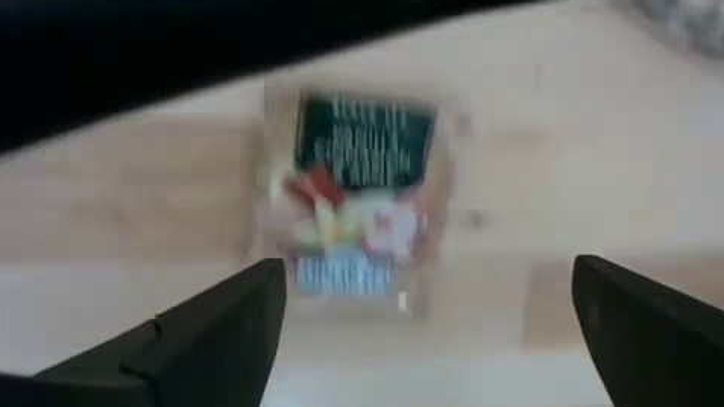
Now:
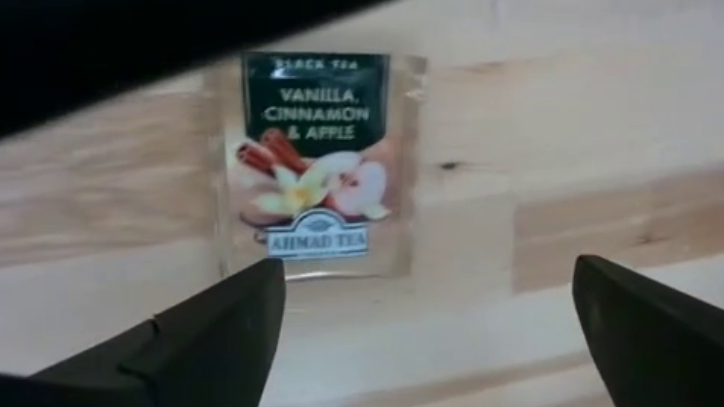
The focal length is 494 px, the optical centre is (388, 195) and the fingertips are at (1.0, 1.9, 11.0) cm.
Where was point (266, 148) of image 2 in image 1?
[310, 181]
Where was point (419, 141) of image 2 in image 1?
[452, 193]
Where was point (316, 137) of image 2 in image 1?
[358, 178]
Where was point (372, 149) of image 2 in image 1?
[409, 194]
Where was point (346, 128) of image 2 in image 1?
[388, 171]
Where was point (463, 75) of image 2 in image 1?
[502, 136]
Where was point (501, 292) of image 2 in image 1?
[509, 345]
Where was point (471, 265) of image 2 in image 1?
[483, 315]
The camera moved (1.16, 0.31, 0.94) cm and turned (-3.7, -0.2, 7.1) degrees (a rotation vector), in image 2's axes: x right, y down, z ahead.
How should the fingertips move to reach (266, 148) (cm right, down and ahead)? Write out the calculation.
Same point in image 1: (310, 181)
Lens distortion: small
With the camera's turn undone = (310, 181) rotated by (3.7, 0.2, -7.1) degrees = (308, 159)
Parallax in x = 308 − 266 = 42 px
Pixels from centre = 308 − 388 = -80 px
Depth = (focal length × move right − pixels from centre × move ahead) ÷ parallax = (494 × 1.16 − (-80) × 0.94) ÷ 42 = (573.04 − (-75.2)) ÷ 42 = 648.24 ÷ 42 = 15.4 cm
Right of the camera = (x − centre x) × depth ÷ focal length = (266 − 388) × 15.4 ÷ 494 = -3.8 cm
Down from the camera = (y − centre y) × depth ÷ focal length = (148 − 195) × 15.4 ÷ 494 = -1.5 cm
From the fingertips = (right, down, depth) − fingertips = (-3.8, -1.5, 15.4) − (1.0, 1.9, 11.0) = (-4.8, -3.4, 4.4) cm
Between the fingers? no
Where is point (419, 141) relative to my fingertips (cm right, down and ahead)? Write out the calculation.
Same point in image 1: (452, 193)
Lens distortion: small
With the camera's turn undone = (452, 193) rotated by (3.7, 0.2, -7.1) degrees = (451, 153)
Parallax in x = 451 − 419 = 32 px
Pixels from centre = 451 − 388 = 63 px
Depth = (focal length × move right − pixels from centre × move ahead) ÷ parallax = (494 × 1.16 − 63 × 0.94) ÷ 32 = (573.04 − 59.22) ÷ 32 = 513.82 ÷ 32 = 16.1 cm
Right of the camera = (x − centre x) × depth ÷ focal length = (419 − 388) × 16.1 ÷ 494 = 1.0 cm
Down from the camera = (y − centre y) × depth ÷ focal length = (141 − 195) × 16.1 ÷ 494 = -1.8 cm
From the fingertips = (right, down, depth) − fingertips = (1.0, -1.8, 16.1) − (1.0, 1.9, 11.0) = (0.0, -3.7, 5.1) cm
Between the fingers? no
